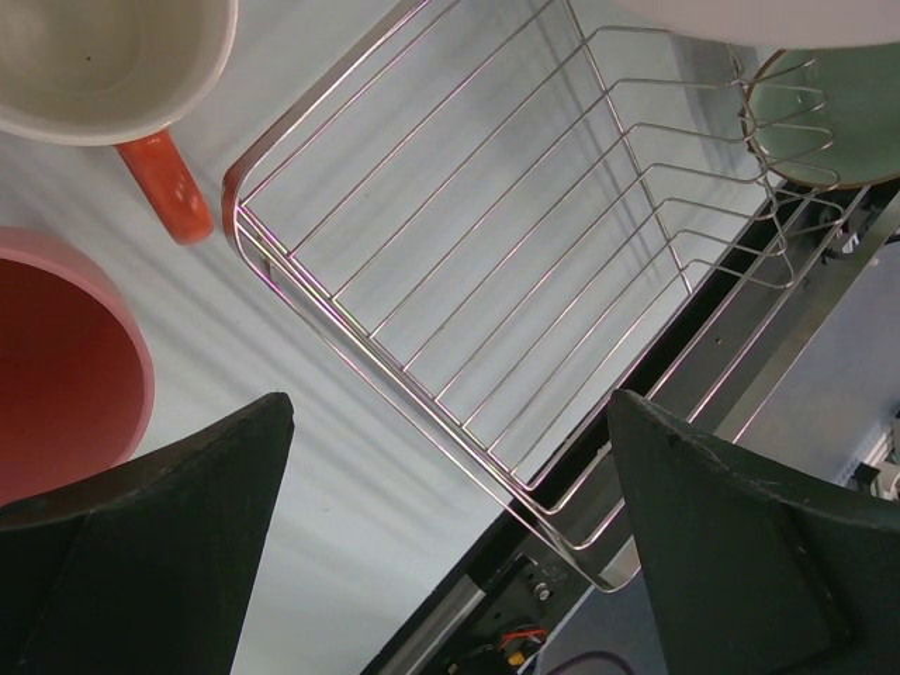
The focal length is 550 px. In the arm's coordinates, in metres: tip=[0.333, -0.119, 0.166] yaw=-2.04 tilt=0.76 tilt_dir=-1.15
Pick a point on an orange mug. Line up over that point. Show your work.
Orange mug: pixel (94, 71)
Where the gripper would land: (293, 295)
Offset right in the image ≈ -0.069 m
Offset up in the image ≈ 0.098 m
Image right, in the arm's axes = (cos(yaw), sin(yaw)) = (cos(-2.04), sin(-2.04)) = (-0.452, -0.892)
Image up, in the arm's axes = (-sin(yaw), cos(yaw)) = (0.892, -0.452)
Move = offset right × image right + offset up × image up = -0.069 × (-0.452, -0.892) + 0.098 × (0.892, -0.452) = (0.119, 0.017) m
New position = tip + move = (0.333, -0.119) + (0.119, 0.017) = (0.452, -0.102) m
Distance to move = √(0.119² + 0.017²) = 0.120 m
Lined up to begin with (within 0.02 m)? 0.120 ≥ 0.02, so no
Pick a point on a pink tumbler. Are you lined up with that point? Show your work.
Pink tumbler: pixel (76, 369)
Where the gripper would land: (293, 295)
Offset right in the image ≈ -0.094 m
Offset up in the image ≈ -0.012 m
Image right, in the arm's axes = (cos(yaw), sin(yaw)) = (cos(-2.04), sin(-2.04)) = (-0.452, -0.892)
Image up, in the arm's axes = (-sin(yaw), cos(yaw)) = (0.892, -0.452)
Move = offset right × image right + offset up × image up = -0.094 × (-0.452, -0.892) + (-0.012) × (0.892, -0.452) = (0.032, 0.089) m
New position = tip + move = (0.333, -0.119) + (0.032, 0.089) = (0.365, -0.030) m
Distance to move = √(0.032² + 0.089²) = 0.095 m
Lined up (within 0.02 m)? 0.095 ≥ 0.02, so no
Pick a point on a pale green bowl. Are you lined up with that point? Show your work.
Pale green bowl: pixel (858, 78)
Where the gripper would land: (293, 295)
Offset right in the image ≈ 0.339 m
Offset up in the image ≈ 0.112 m
Image right, in the arm's axes = (cos(yaw), sin(yaw)) = (cos(-2.04), sin(-2.04)) = (-0.452, -0.892)
Image up, in the arm's axes = (-sin(yaw), cos(yaw)) = (0.892, -0.452)
Move = offset right × image right + offset up × image up = 0.339 × (-0.452, -0.892) + 0.112 × (0.892, -0.452) = (-0.053, -0.353) m
New position = tip + move = (0.333, -0.119) + (-0.053, -0.353) = (0.280, -0.472) m
Distance to move = √((-0.053)² + (-0.353)²) = 0.357 m
Lined up (within 0.02 m)? 0.357 ≥ 0.02, so no
